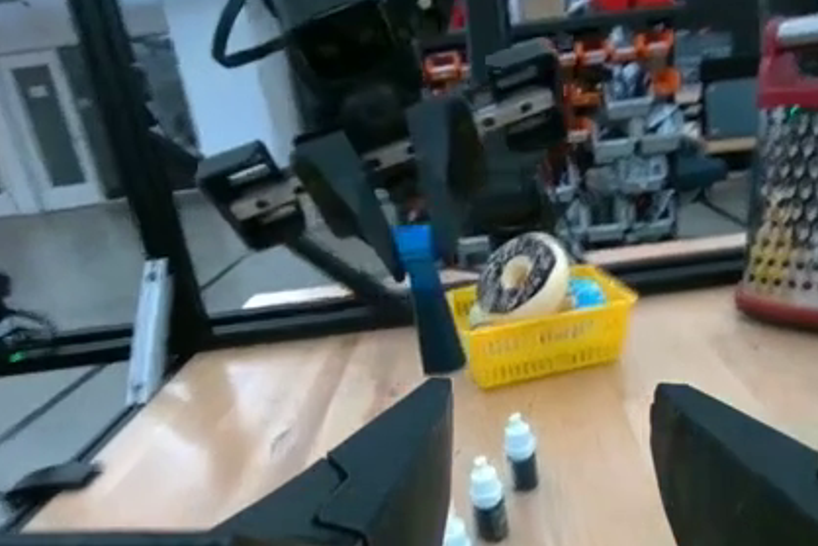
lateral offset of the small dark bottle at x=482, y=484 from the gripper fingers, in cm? 1.4 cm left
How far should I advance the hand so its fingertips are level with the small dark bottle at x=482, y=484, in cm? 18.9 cm
